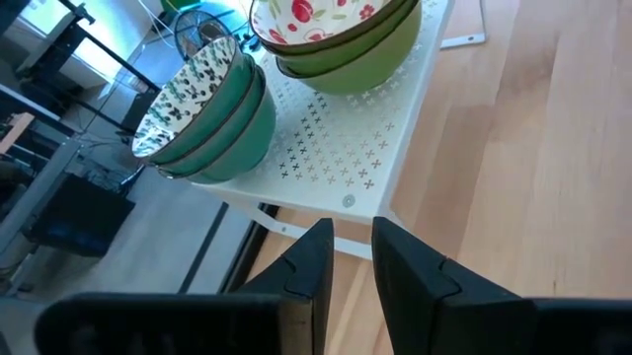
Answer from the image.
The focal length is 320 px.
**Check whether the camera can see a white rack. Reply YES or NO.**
YES

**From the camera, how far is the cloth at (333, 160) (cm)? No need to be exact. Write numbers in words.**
no cloth in this image

